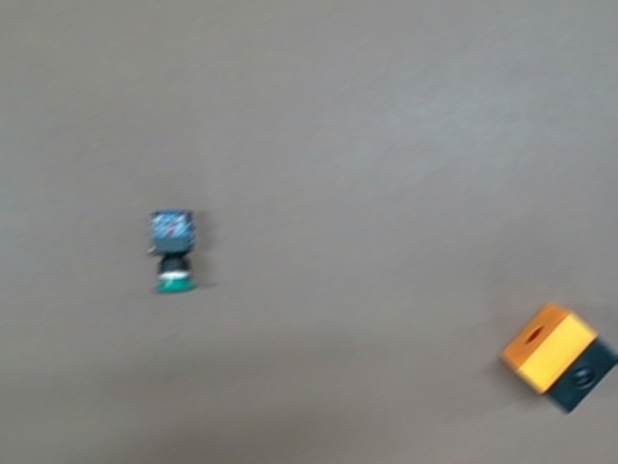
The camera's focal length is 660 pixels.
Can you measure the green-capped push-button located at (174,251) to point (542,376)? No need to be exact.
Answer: 368 mm
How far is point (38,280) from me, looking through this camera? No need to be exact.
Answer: 694 mm
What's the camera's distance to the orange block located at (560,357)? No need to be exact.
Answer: 579 mm
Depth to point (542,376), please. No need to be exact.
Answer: 581 mm
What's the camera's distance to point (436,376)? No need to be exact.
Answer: 666 mm
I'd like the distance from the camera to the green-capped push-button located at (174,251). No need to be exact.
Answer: 656 mm
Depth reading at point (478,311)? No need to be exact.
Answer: 660 mm
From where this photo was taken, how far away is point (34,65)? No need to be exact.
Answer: 689 mm
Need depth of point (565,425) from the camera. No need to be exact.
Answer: 656 mm
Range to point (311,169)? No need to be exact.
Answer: 669 mm
